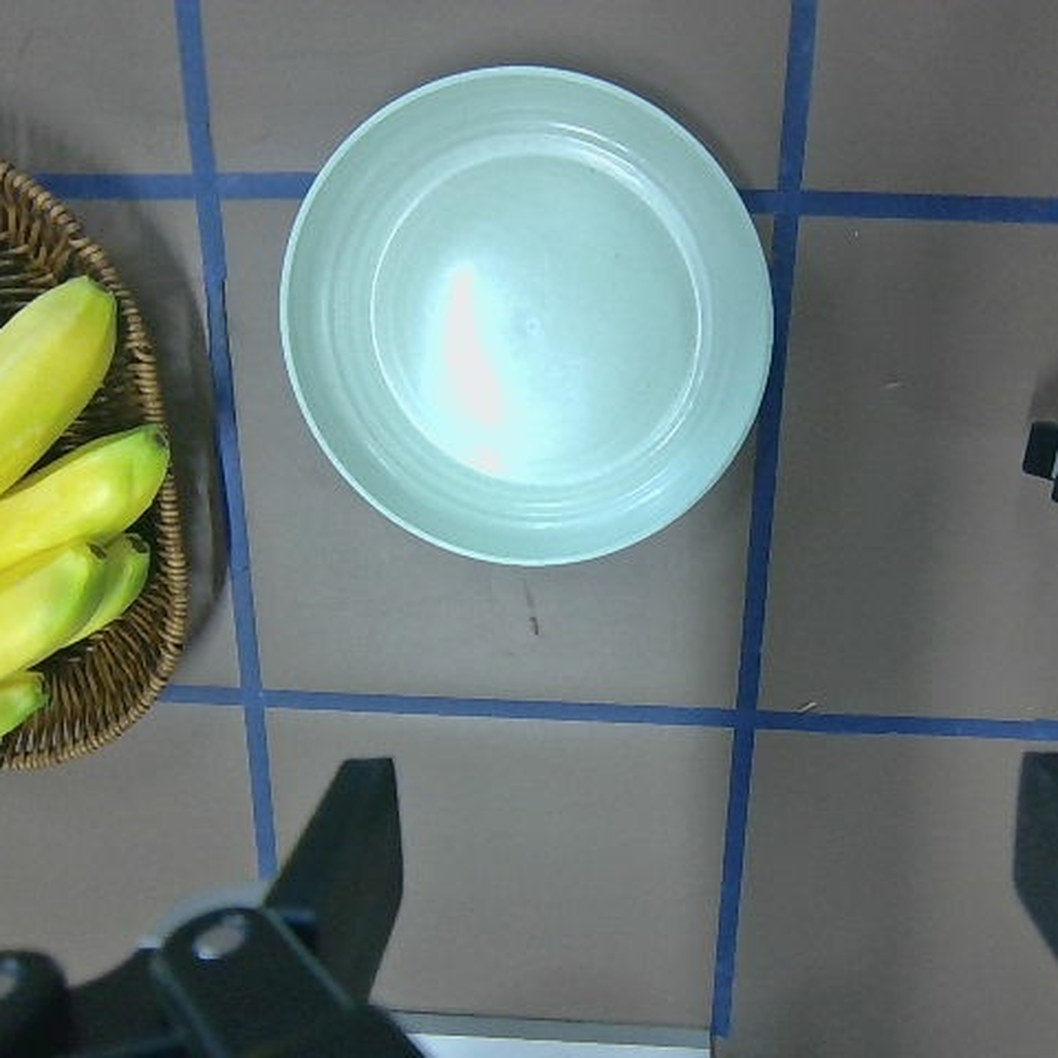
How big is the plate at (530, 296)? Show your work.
Real size ≈ 19.5 cm
Opposite edges: (525, 67), (525, 563)
Apparent size = 563 − 67 = 496 px
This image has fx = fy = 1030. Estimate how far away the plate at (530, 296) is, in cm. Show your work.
Depth = focal length × real size ÷ apparent size = 1030 × 19.5 ÷ 496 = 40.5 cm
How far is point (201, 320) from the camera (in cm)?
43.9
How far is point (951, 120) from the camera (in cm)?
40.5
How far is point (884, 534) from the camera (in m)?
0.460
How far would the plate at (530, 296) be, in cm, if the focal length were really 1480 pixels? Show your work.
Depth = focal length × real size ÷ apparent size = 1480 × 19.5 ÷ 496 = 58.2 cm
